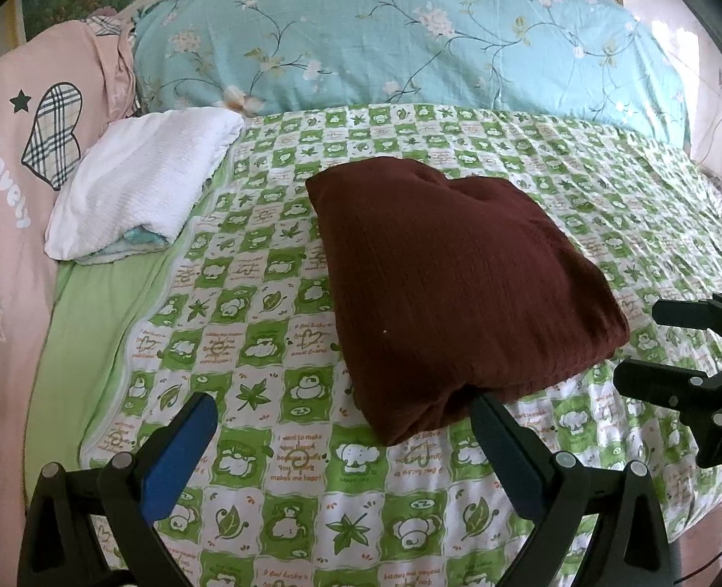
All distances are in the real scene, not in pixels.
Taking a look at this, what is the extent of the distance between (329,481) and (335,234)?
172mm

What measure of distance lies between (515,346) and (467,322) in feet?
0.12

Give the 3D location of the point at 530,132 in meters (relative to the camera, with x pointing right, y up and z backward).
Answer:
(0.316, 0.299, -0.445)

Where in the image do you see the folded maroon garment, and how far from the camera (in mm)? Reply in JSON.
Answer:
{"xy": [454, 291], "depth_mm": 181}

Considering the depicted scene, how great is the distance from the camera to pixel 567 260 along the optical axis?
21.3 cm

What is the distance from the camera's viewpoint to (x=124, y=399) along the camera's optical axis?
198 mm

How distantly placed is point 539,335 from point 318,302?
17.8 cm

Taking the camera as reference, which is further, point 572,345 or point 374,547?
point 572,345

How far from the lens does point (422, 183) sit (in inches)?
10.33

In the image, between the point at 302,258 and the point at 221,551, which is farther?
the point at 302,258

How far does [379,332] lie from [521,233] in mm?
149

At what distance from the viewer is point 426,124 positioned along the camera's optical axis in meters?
0.47

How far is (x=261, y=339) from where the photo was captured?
0.24m

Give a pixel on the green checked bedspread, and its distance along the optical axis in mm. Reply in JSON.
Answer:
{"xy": [261, 420], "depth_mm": 192}

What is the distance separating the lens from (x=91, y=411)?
0.604 ft

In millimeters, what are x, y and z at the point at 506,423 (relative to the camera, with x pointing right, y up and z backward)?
(48, -42, -85)

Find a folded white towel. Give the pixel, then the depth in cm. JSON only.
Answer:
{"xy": [143, 182], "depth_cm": 33.8}

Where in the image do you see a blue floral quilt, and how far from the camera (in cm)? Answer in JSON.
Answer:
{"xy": [400, 49], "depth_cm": 41.2}

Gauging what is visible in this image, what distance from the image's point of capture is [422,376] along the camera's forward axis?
6.01 inches

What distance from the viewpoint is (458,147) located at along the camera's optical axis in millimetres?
423

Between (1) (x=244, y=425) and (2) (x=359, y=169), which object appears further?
(2) (x=359, y=169)
